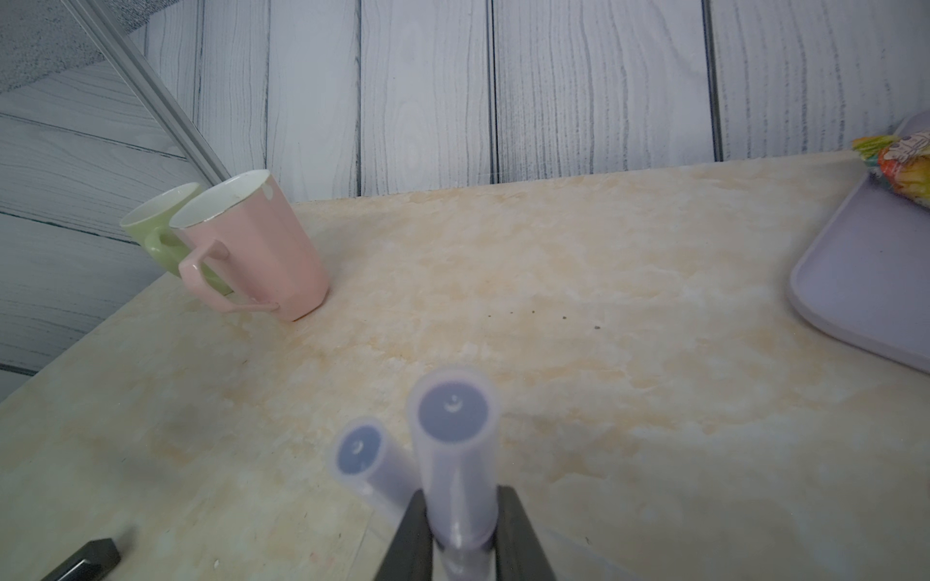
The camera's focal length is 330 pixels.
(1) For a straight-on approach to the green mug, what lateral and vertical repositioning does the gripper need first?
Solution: Translate 298 mm to the left and 21 mm up.
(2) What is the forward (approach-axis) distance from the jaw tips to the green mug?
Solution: 240 mm from the fingertips.
